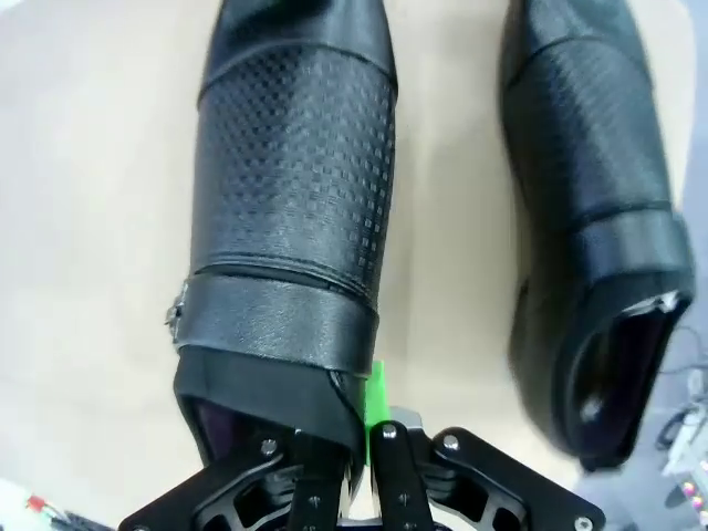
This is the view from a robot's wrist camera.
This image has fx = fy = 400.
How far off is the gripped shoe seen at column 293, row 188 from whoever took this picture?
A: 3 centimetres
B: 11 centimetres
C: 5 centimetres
B
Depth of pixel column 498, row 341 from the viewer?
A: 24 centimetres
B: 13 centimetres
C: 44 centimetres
A
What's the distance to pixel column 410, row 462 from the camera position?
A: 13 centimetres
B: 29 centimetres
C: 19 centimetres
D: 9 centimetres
D
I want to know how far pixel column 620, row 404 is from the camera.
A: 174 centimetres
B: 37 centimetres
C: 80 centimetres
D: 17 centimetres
D
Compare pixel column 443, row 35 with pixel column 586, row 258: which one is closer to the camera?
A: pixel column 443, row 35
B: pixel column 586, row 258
B
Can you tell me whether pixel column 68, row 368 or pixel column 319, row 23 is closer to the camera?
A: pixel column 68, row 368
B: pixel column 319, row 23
B
